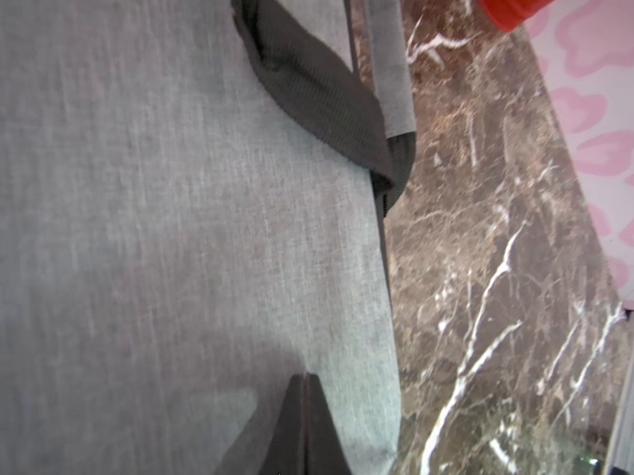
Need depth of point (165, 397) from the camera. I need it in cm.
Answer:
Close to 8 centimetres.
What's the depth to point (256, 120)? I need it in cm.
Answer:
Point (256, 120) sits about 9 centimetres away.
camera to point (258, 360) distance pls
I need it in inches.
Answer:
Estimated at 3 inches.
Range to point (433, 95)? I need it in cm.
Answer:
Close to 20 centimetres.
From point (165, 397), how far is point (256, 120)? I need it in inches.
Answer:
They're about 3 inches apart.
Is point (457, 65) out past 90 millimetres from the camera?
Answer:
Yes.
